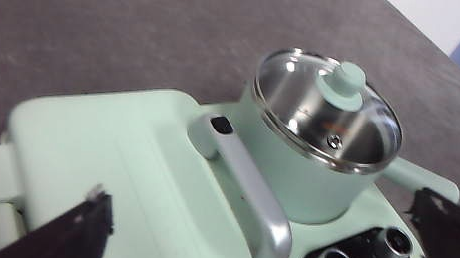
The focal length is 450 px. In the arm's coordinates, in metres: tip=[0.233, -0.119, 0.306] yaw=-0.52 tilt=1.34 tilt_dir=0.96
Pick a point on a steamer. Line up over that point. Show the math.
Steamer: at (311, 179)
Spot straight below the gripper: below the image
Offset right in the image: about 0.103 m
Offset up in the image: about 0.193 m
Image right, in the arm's axes = (cos(yaw), sin(yaw)) = (cos(-0.52), sin(-0.52)) = (0.868, -0.497)
Image up, in the arm's axes = (-sin(yaw), cos(yaw)) = (0.497, 0.868)
Move = offset right * image right + offset up * image up = 0.103 * (0.868, -0.497) + 0.193 * (0.497, 0.868) = (0.185, 0.116) m
New position = tip + move = (0.233, -0.119) + (0.185, 0.116) = (0.418, -0.003) m
Length of the move = sqrt(0.185^2 + 0.116^2) = 0.218 m
Lined up to begin with (within 0.02 m)? 0.218 >= 0.02, so no
